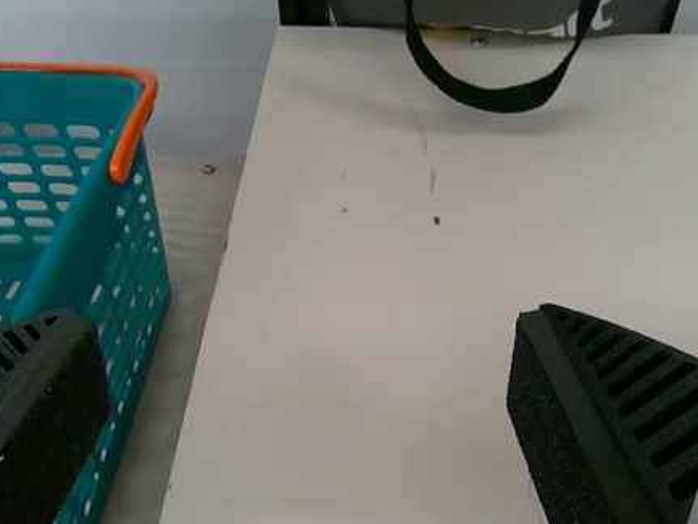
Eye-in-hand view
From the camera, how far is pixel column 695, row 191?
(A) 22.7 centimetres
(B) 40.5 centimetres
(B) 40.5 centimetres
Is the distance from the camera to pixel column 579, row 431 greater than the distance to pixel column 257, row 490?
(A) Yes
(B) No
(B) No
Which has the larger depth value, pixel column 627, row 192 or pixel column 439, row 311?
(A) pixel column 627, row 192
(B) pixel column 439, row 311
(A) pixel column 627, row 192
Check whether pixel column 390, row 37 lies at a greater depth than pixel column 316, row 300.
(A) No
(B) Yes
(B) Yes
how far away is pixel column 695, row 191 from pixel column 627, row 192
(A) 4.5 centimetres
(B) 1.5 centimetres
(C) 2.6 centimetres
(A) 4.5 centimetres
